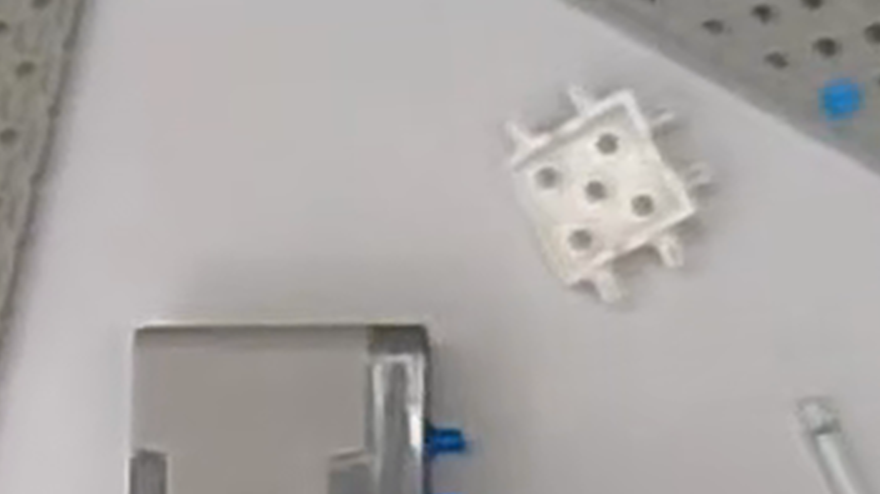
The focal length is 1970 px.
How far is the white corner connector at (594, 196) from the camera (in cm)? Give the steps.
Edge pixels: (576, 91), (665, 267)
Real span ≈ 3.5 cm
Span in the image = sqrt((665 - 576)^2 + (267 - 91)^2) = 197 px
Depth = focal length * real span / span in the image = 1970 * 3.5 / 197 = 35.0 cm
